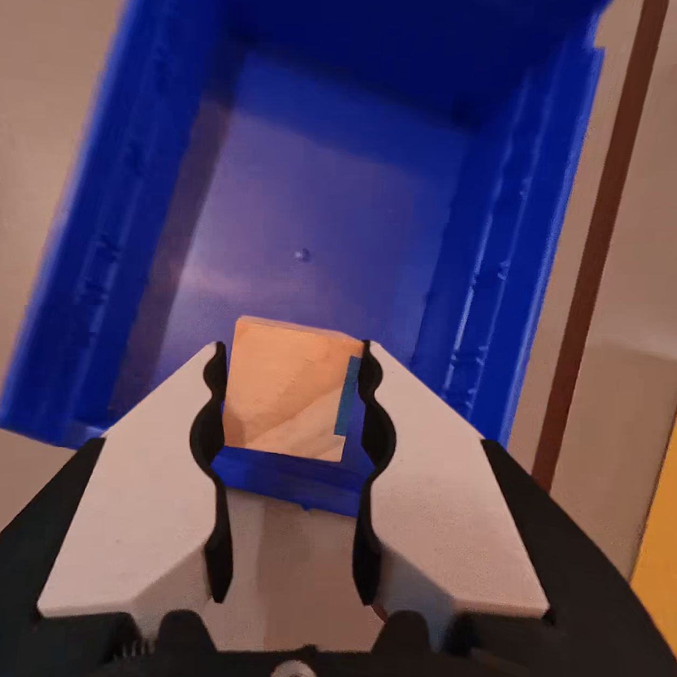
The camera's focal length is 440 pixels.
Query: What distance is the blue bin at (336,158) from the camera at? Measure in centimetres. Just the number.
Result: 31.1
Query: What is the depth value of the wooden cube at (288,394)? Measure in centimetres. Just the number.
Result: 12.9
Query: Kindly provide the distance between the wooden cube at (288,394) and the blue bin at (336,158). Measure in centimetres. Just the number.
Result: 22.7
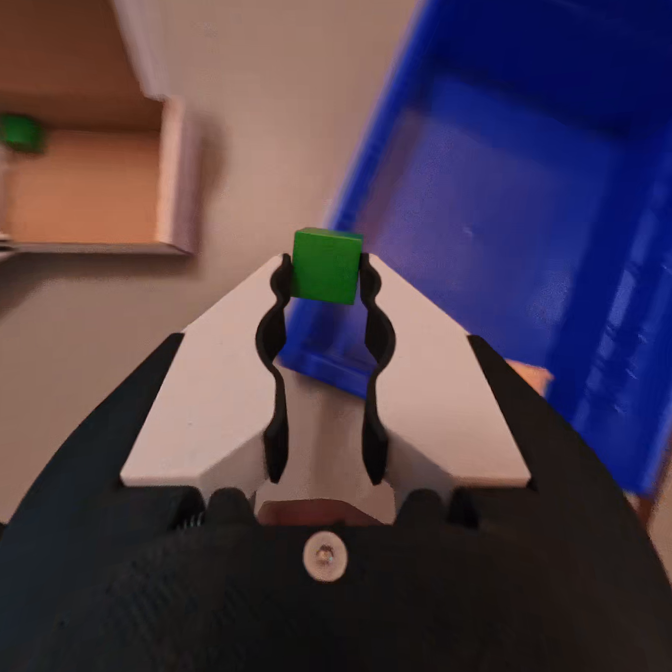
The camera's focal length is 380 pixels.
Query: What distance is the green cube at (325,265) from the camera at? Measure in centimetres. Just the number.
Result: 13.9
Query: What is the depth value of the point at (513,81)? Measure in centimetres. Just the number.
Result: 29.5
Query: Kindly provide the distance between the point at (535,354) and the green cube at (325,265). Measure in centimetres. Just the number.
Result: 24.2
